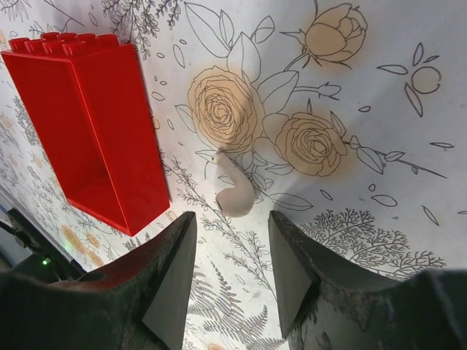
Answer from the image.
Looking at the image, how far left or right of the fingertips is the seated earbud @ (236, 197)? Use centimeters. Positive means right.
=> 0.2
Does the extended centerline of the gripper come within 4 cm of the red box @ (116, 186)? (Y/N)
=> N
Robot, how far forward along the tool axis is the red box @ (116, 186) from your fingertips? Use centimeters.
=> 1.6
